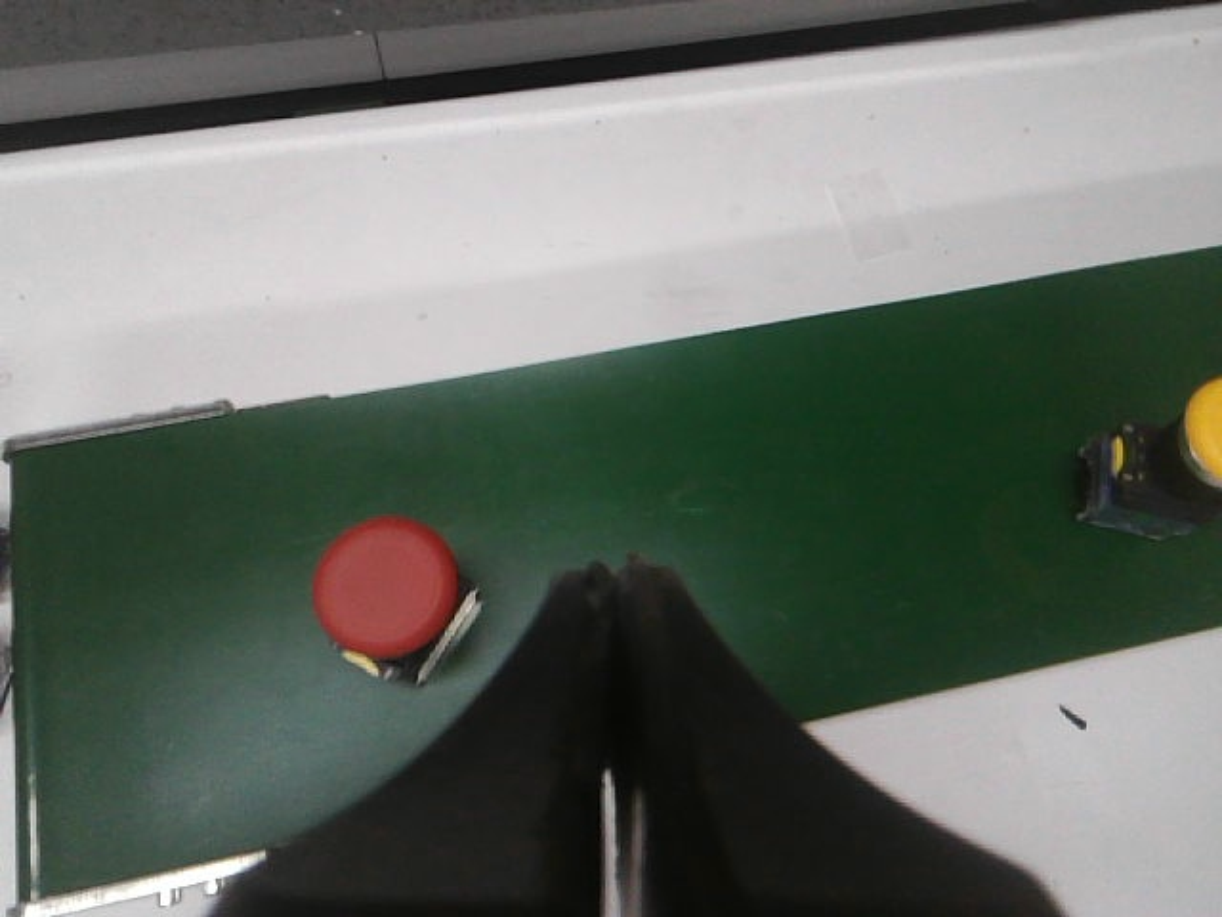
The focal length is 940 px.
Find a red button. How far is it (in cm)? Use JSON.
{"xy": [388, 574], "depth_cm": 27.1}
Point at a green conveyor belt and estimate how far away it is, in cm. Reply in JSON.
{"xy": [850, 478], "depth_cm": 35.2}
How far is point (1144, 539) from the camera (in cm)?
35.4
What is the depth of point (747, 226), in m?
0.466
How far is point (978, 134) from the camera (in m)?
0.497
